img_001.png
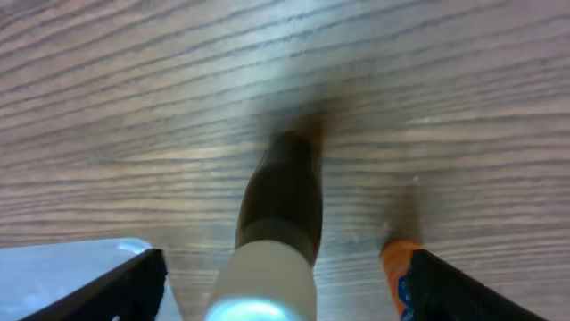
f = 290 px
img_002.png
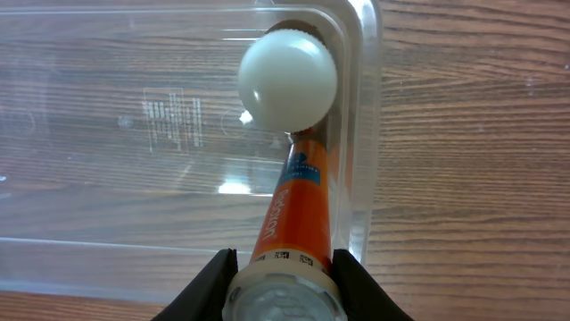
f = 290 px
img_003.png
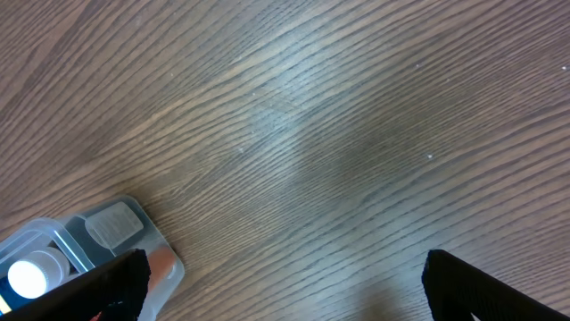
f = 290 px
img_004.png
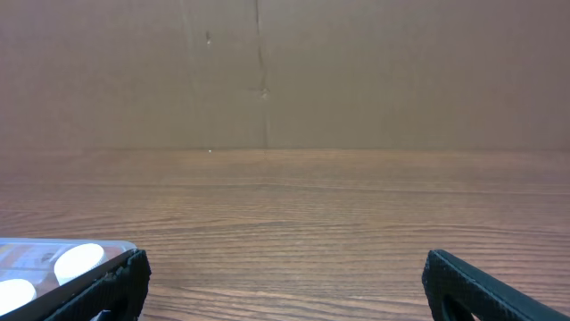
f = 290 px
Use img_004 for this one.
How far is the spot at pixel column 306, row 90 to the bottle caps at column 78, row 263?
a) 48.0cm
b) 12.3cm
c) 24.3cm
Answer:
a
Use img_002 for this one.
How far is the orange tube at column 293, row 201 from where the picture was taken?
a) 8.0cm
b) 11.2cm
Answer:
b
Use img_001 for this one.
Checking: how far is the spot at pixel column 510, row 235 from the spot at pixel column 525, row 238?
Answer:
0.9cm
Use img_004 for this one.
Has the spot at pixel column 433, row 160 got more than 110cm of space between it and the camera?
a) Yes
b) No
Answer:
b
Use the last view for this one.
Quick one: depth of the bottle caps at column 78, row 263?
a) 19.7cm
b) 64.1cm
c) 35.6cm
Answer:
a
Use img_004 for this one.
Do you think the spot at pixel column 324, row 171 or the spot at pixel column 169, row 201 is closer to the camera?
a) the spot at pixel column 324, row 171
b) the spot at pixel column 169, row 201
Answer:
b
